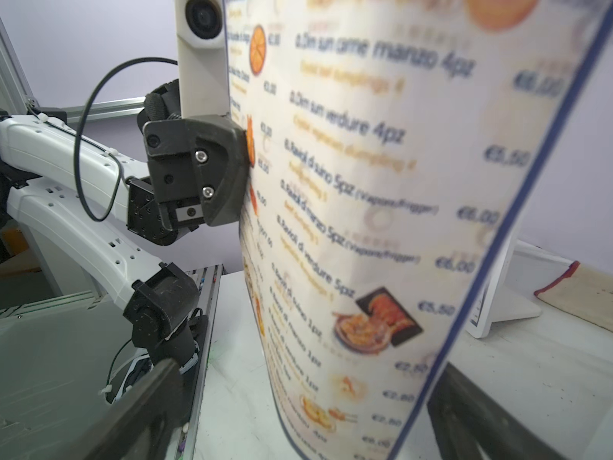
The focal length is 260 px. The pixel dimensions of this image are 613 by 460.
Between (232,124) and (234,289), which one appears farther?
(234,289)

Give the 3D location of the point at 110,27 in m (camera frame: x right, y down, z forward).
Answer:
(-0.391, -0.377, 0.492)

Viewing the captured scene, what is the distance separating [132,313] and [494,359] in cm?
49.1

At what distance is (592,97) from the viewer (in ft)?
1.560

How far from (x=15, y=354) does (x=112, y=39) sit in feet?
1.989

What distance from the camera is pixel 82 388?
39.6 cm

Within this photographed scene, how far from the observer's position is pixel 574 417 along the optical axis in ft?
0.938

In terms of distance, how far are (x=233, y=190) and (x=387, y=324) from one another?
0.095 meters

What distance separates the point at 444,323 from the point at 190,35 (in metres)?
0.192

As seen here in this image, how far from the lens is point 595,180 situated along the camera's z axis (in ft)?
1.620

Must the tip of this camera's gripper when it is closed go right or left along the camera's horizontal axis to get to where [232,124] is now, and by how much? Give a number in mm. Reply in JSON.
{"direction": "left", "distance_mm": 33}

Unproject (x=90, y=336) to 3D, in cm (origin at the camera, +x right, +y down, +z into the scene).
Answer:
(-43.2, 19.8, 50.4)

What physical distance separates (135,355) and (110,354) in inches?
2.10

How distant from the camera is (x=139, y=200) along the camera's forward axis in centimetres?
27.0

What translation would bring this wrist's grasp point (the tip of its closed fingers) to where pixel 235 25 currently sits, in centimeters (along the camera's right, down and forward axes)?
(-2.8, -13.0, 1.1)

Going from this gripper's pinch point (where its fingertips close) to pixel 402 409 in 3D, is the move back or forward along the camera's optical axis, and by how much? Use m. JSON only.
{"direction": "back", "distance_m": 0.019}

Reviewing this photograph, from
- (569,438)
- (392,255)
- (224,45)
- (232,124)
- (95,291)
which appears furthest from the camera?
(95,291)

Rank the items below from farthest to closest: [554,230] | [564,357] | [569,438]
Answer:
[554,230]
[564,357]
[569,438]

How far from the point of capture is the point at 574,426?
27.9cm

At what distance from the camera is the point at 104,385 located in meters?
0.397

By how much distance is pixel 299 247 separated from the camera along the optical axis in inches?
2.98

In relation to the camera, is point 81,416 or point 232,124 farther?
point 81,416

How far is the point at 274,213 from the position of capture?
0.091 m

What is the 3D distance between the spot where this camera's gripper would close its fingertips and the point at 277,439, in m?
0.266

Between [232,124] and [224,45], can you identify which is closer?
[232,124]

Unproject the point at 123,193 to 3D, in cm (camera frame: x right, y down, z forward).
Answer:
(-19.9, -3.7, 27.3)

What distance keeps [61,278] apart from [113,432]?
2.793 feet
